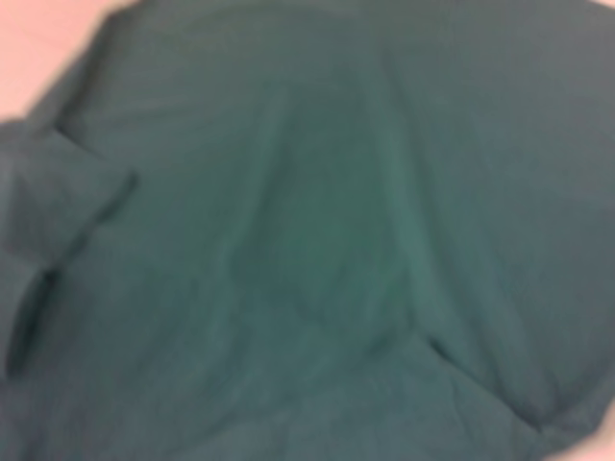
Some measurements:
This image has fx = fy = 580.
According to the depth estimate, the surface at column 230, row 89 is 477 millimetres from the camera.
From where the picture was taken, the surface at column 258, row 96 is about 470 millimetres away.
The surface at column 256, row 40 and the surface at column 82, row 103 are 159 millimetres apart.
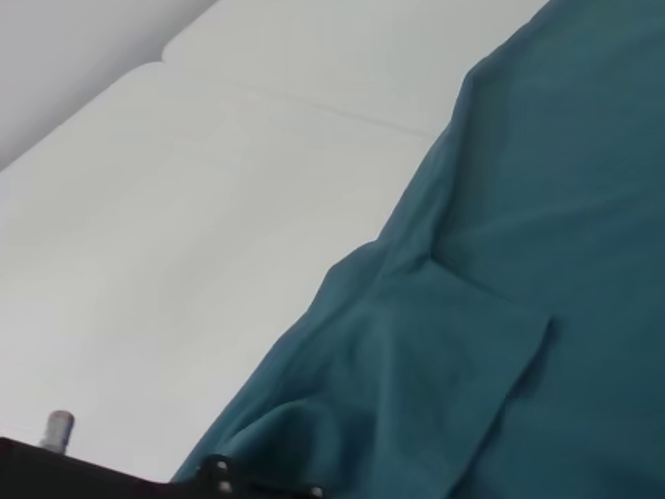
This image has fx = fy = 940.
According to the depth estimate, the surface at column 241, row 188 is 634 millimetres from the camera.
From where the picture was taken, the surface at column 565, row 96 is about 564 millimetres away.
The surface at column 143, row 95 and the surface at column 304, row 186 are 241 millimetres apart.
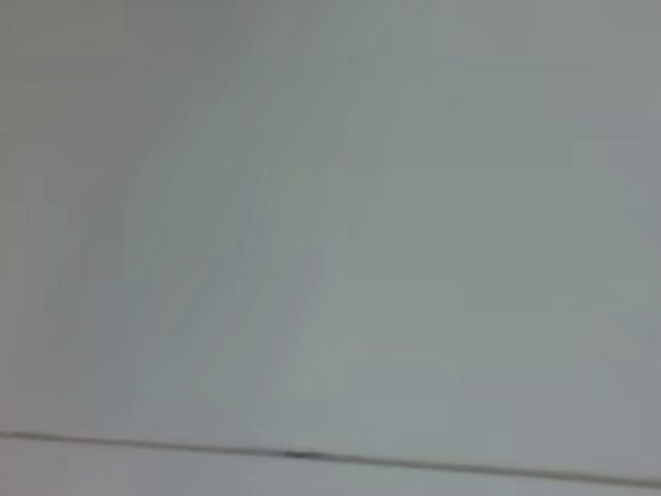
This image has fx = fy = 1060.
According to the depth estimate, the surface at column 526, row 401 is 358 millimetres from the camera.
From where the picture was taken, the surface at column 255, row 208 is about 462 millimetres away.
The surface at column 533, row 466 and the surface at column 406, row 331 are 75 millimetres apart.
